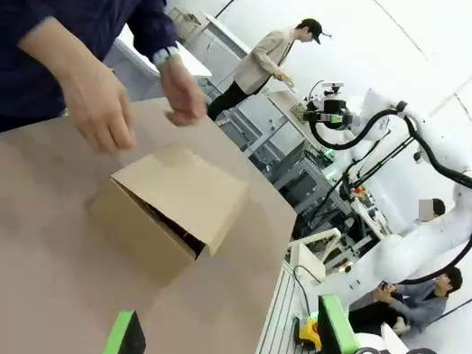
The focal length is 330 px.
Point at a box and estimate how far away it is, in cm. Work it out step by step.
Position in the image: (170, 206)
Opposite edges: (112, 175), (220, 242)
Size in pixels = √((220 − 112)² + (242 − 175)²) = 127 px
Real size ≈ 19.8 cm
Distance from the camera = focal length × real size ÷ size in pixels = 330 × 19.8 ÷ 127 = 51.4 cm
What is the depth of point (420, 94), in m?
3.427
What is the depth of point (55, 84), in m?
0.561
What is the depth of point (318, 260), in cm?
159.4
